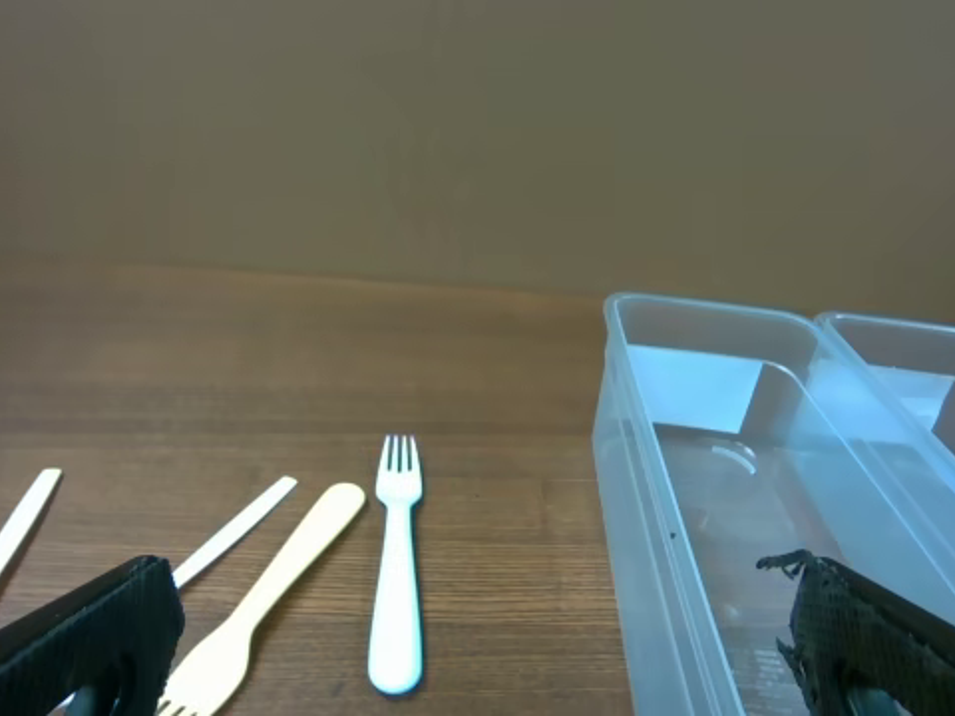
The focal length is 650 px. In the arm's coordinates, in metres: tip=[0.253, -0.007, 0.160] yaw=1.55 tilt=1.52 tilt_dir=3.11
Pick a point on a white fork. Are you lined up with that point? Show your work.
White fork: at (396, 607)
Where the gripper would land if lowered vertically: below the image
Offset right in the image ≈ -0.021 m
Offset up in the image ≈ 0.134 m
Image right, in the arm's axes = (cos(yaw), sin(yaw)) = (cos(1.55), sin(1.55)) = (0.021, 1.000)
Image up, in the arm's axes = (-sin(yaw), cos(yaw)) = (-1.000, 0.021)
Move = offset right × image right + offset up × image up = -0.021 × (0.021, 1.000) + 0.134 × (-1.000, 0.021) = (-0.134, -0.018) m
New position = tip + move = (0.253, -0.007) + (-0.134, -0.018) = (0.119, -0.025) m
Distance to move = √((-0.134)² + (-0.018)²) = 0.135 m
Lined up (within 0.02 m)? 0.135 ≥ 0.02, so no
